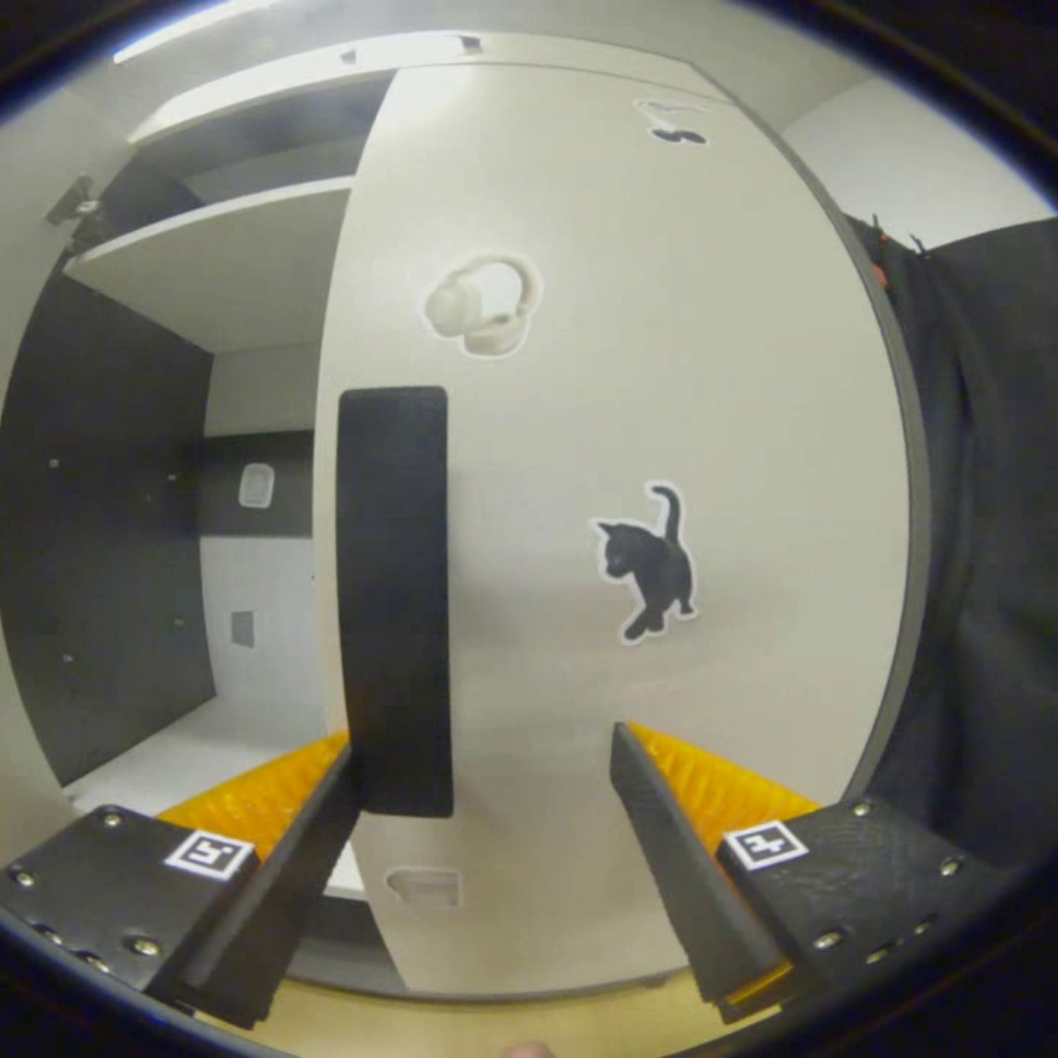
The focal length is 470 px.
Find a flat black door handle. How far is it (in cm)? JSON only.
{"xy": [393, 589], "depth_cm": 12.1}
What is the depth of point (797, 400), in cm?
14.9
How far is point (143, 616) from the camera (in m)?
0.334
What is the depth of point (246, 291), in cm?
30.3
